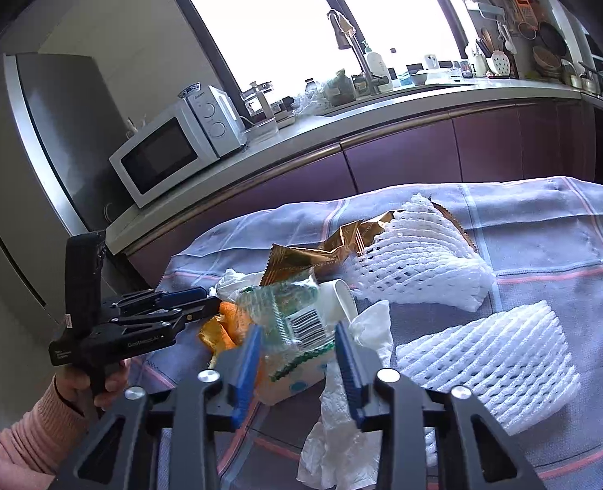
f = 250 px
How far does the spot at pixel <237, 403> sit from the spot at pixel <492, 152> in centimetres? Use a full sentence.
The distance separating the spot at pixel <492, 152> and the spot at pixel <237, 403> is roughly 86.3cm.

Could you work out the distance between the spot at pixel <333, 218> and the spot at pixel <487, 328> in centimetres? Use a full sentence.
In the real scene, the spot at pixel <333, 218> and the spot at pixel <487, 328> are separated by 21.0cm, point to point.

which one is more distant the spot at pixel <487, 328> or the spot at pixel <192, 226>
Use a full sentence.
Between the spot at pixel <487, 328> and the spot at pixel <192, 226>, the more distant from the lens is the spot at pixel <192, 226>.

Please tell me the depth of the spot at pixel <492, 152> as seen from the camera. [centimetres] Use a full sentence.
The camera sees the spot at pixel <492, 152> at a depth of 56.7cm.

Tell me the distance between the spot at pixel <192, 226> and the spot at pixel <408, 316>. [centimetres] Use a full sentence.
The estimated distance from the spot at pixel <408, 316> to the spot at pixel <192, 226> is 60.0cm.

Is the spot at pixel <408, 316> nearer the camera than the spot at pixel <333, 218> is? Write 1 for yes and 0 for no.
1

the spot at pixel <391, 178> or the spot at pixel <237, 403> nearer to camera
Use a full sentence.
The spot at pixel <391, 178> and the spot at pixel <237, 403> differ in depth, and the closer of them is the spot at pixel <237, 403>.

